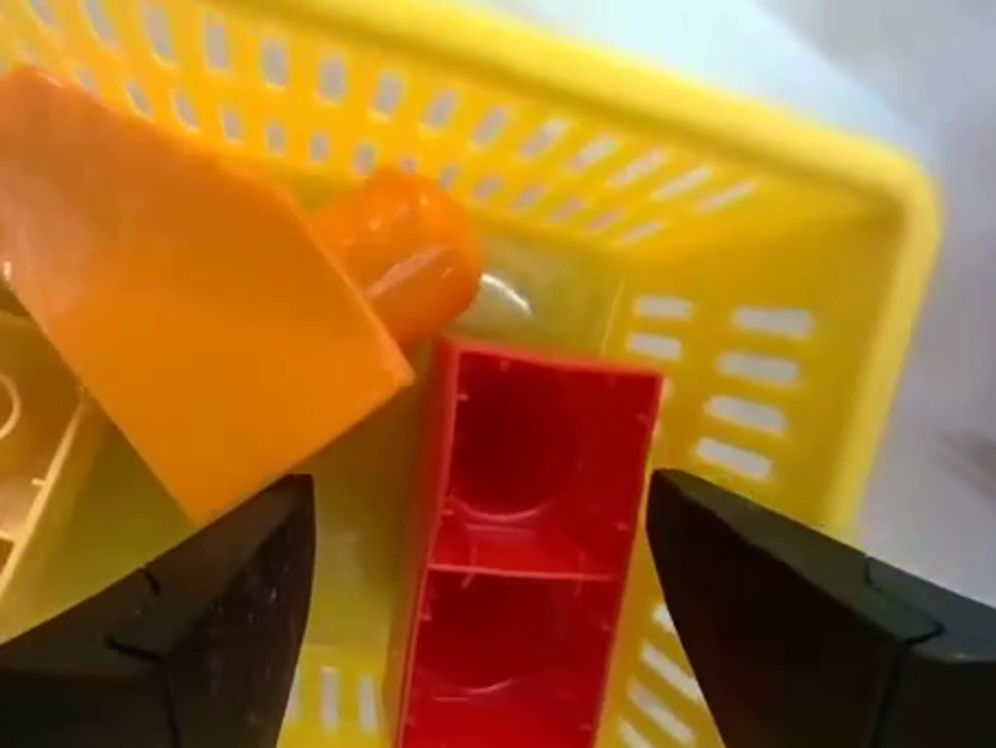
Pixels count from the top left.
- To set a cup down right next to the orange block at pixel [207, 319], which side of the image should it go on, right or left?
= left
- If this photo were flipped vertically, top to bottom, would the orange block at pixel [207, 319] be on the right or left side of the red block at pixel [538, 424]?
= left
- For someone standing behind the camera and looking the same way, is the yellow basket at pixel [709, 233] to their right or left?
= right
